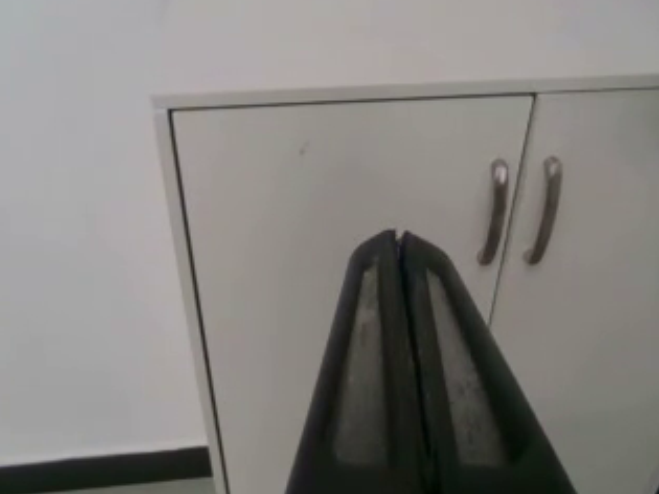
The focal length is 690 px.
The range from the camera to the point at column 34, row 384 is 90.4 cm.
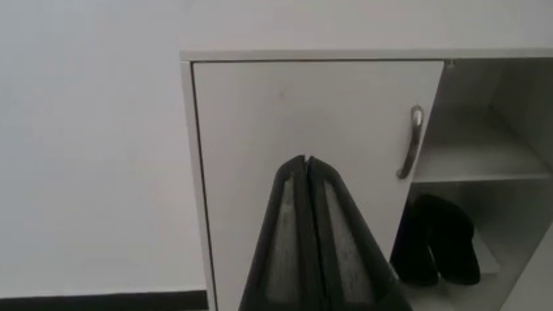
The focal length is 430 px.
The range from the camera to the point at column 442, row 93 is 73.7 cm.
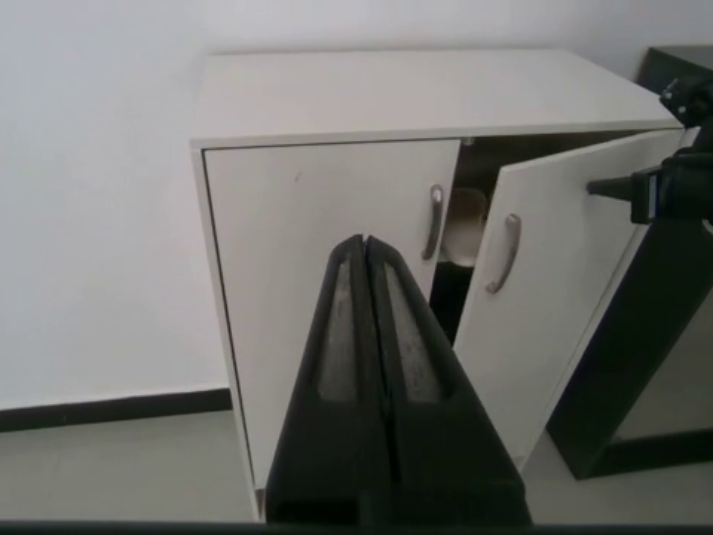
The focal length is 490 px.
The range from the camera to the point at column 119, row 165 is 67.6 cm.
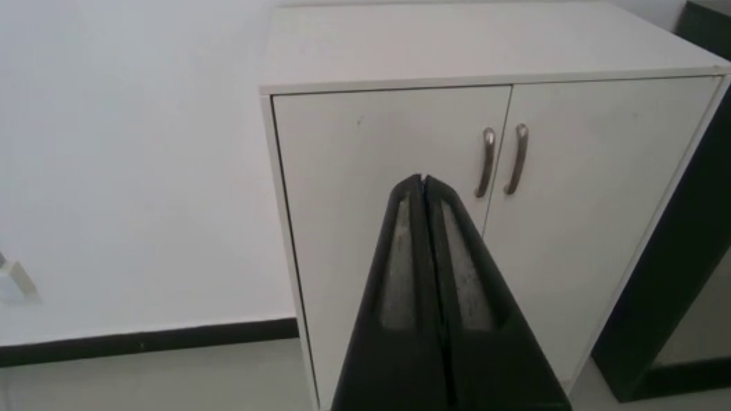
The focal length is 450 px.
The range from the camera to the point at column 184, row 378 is 99.7 cm.
